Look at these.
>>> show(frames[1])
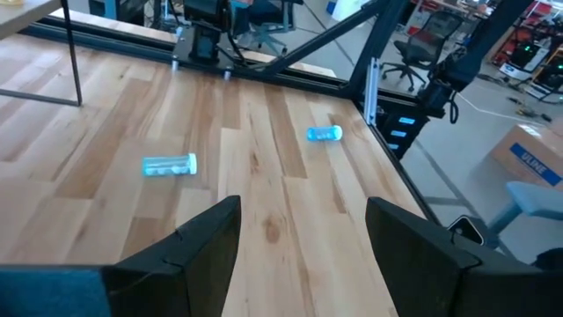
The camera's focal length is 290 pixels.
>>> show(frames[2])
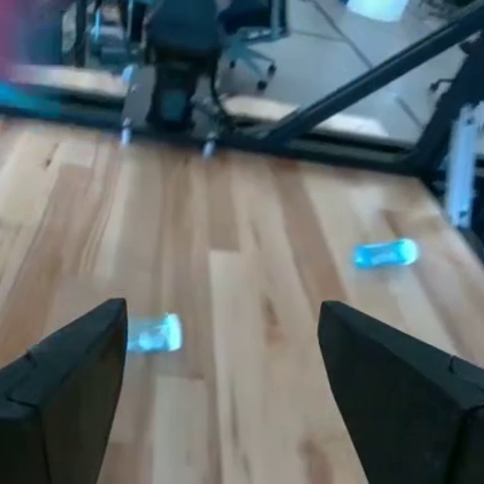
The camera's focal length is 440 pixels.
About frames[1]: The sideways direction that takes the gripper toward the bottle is left.
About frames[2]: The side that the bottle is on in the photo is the right.
